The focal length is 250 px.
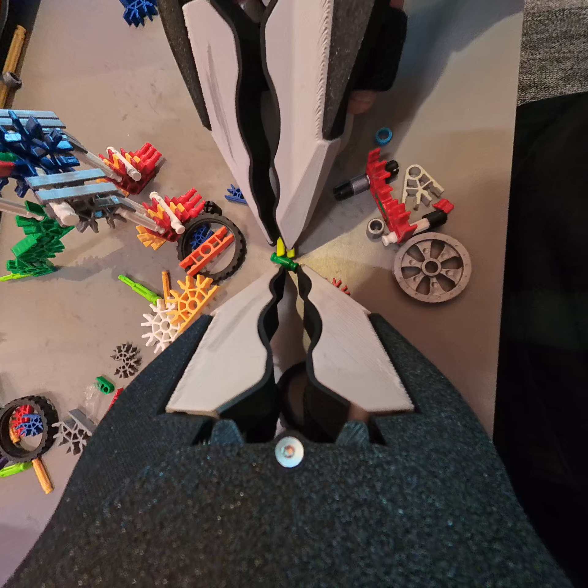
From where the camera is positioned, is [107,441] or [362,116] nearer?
[107,441]

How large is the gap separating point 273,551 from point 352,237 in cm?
13.9

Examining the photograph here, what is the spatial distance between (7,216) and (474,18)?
368 mm

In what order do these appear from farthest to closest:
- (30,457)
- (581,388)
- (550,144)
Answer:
1. (30,457)
2. (550,144)
3. (581,388)

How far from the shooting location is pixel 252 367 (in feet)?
0.243

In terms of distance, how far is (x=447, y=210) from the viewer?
13.7 cm

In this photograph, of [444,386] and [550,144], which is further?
[550,144]

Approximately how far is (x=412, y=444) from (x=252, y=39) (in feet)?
0.471

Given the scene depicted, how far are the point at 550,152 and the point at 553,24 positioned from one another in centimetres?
126.1

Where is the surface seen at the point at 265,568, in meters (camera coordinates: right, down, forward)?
(-0.004, 0.042, 0.038)

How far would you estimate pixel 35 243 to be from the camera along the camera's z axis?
0.480 feet

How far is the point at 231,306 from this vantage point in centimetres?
10.0

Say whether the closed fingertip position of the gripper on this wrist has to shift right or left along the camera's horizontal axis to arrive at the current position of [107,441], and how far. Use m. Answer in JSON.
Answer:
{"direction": "left", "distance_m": 0.043}

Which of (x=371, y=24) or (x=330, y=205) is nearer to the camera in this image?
(x=371, y=24)

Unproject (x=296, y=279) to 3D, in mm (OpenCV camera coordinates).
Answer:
(2, -9, 153)

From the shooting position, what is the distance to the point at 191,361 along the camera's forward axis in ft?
0.250

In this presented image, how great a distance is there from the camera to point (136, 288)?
16.9 centimetres

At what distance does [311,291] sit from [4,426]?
0.807 ft

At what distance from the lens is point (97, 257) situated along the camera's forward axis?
0.185m

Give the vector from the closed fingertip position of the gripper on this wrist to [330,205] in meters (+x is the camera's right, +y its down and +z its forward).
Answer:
(0.023, -0.039, 0.002)

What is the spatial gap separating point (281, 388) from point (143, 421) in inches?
3.70

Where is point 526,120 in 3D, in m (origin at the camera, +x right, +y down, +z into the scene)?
(0.174, -0.130, 0.185)

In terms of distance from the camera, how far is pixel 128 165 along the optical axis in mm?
166

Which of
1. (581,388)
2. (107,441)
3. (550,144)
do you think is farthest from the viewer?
(550,144)

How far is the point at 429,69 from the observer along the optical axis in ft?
0.492

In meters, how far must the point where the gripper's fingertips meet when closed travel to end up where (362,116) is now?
0.106

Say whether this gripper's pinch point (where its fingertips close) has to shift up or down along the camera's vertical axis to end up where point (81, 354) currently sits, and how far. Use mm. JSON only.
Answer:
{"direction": "down", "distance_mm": 59}
